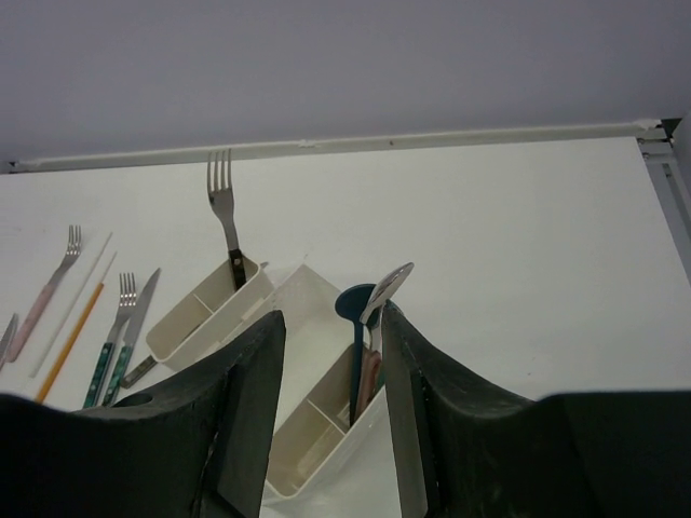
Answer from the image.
- Do you have the white caddy in sight?
- Yes.
- Give me the range from the camera to the spot at 493,66. (Unit: centimeters)
- The z-distance from the camera to the spot at 493,66 is 56.9 cm.
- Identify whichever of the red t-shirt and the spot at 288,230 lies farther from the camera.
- I can't see the red t-shirt here.
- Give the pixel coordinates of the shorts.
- I can't find the shorts in this picture.
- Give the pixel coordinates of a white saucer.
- I can't see the white saucer here.
- Is a teal spoon visible?
- Yes.
- depth from camera for the spot at 397,496
(Unit: centimeters)
- The camera sees the spot at 397,496 at a depth of 40.8 cm.
